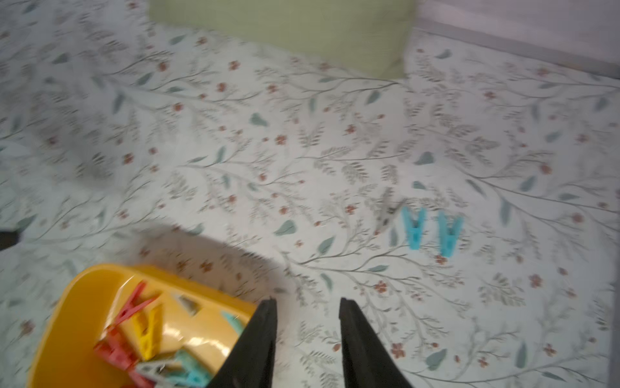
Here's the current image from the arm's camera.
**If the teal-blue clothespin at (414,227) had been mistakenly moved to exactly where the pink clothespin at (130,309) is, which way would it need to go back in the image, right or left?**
right

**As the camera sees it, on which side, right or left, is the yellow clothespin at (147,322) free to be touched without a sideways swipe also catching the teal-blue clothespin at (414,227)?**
left

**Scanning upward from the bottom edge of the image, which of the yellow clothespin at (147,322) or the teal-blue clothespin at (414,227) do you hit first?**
the yellow clothespin

